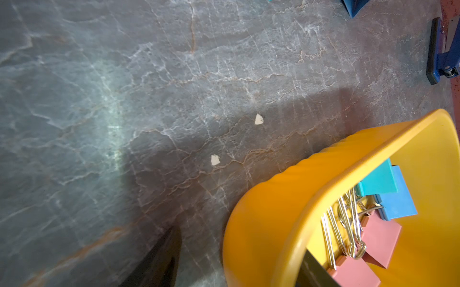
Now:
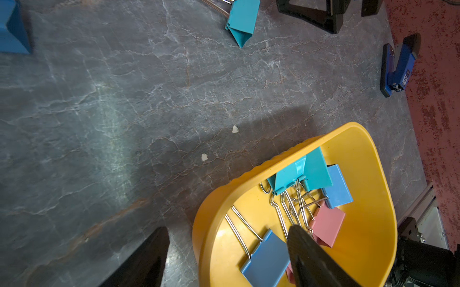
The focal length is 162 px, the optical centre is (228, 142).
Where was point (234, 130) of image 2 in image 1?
[258, 121]
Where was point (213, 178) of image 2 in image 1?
[227, 190]
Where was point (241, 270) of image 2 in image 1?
out of view
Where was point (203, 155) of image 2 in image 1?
[214, 157]
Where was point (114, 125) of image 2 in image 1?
[68, 108]
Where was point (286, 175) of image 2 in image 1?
hidden
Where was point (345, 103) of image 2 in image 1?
[389, 89]
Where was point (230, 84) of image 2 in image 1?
[253, 52]
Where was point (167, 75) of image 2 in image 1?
[159, 31]
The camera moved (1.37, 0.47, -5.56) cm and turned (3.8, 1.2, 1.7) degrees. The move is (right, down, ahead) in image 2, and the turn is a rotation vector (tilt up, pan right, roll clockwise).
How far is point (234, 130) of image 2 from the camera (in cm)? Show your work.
Same point in image 1: (258, 121)
Lens distortion: small
With the camera's turn undone = (258, 121) rotated by (-3.8, -1.2, -1.7) degrees = (254, 131)
Shift in x = 254 - 234 = 20 px
Pixels from centre = 254 - 228 = 26 px
Depth = (focal length · move right - pixels from centre · move ahead) / shift = (162 · 1.37 - 26 · (-5.56)) / 20 = (221.94 - (-144.56)) / 20 = 366.5 / 20 = 18.3 cm
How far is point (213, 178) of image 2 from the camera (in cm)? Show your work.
Same point in image 1: (227, 190)
Lens distortion: small
With the camera's turn undone = (227, 190) rotated by (-3.8, -1.2, -1.7) degrees = (225, 202)
Shift in y = 202 - 178 = 24 px
Pixels from centre = 202 - 142 = 60 px
Depth = (focal length · move down - pixels from centre · move ahead) / shift = (162 · 0.47 - 60 · (-5.56)) / 24 = (76.14 - (-333.6)) / 24 = 409.74 / 24 = 17.1 cm
